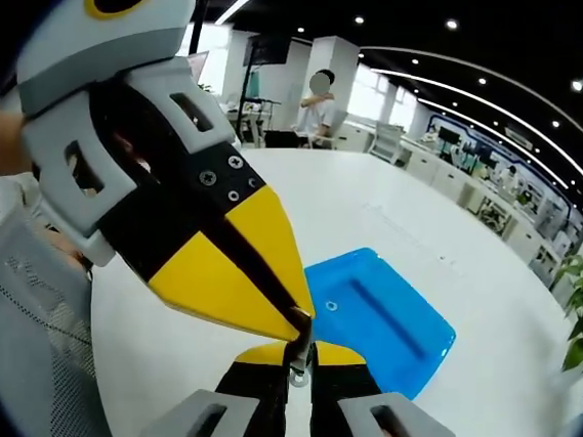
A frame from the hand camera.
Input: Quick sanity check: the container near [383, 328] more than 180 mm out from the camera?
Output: yes
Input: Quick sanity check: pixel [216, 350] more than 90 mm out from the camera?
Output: yes
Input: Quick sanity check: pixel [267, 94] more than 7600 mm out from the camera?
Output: no
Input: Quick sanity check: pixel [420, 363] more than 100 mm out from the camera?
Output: yes
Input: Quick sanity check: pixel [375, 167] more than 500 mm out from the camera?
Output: yes
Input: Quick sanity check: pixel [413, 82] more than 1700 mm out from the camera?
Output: yes
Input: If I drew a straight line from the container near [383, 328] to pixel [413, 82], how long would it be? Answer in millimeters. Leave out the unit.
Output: 5860
